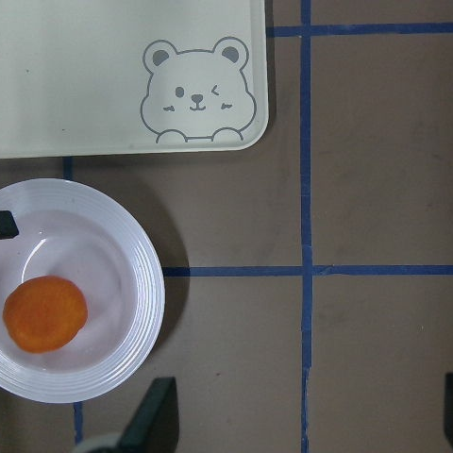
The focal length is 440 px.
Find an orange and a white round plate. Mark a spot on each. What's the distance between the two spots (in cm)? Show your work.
Orange: pixel (45, 309), depth ≈ 41.2 cm
White round plate: pixel (77, 236), depth ≈ 44.2 cm
Offset across the image ≈ 7.0 cm
Depth offset = 44.2 - 41.2 = 3.0 cm
Straight-line distance = sqrt(offset across the image^2 + depth offset^2) = sqrt(7.0^2 + 3.0^2) = 7.6 cm
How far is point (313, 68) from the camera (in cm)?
43.0
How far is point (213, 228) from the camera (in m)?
0.45
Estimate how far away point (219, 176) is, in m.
0.44
